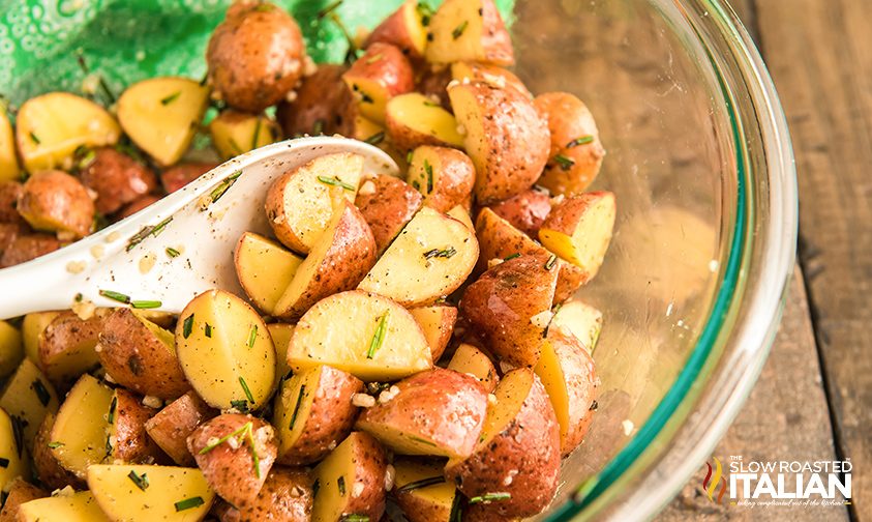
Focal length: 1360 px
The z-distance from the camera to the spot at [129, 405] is 42.0 centimetres.
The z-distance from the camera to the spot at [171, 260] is 44.6 centimetres.
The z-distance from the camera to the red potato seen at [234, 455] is 38.2 centimetres.
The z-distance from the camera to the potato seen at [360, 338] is 40.5 centimetres.
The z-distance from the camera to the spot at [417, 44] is 50.8 centimetres.
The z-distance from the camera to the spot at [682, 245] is 45.8 centimetres.
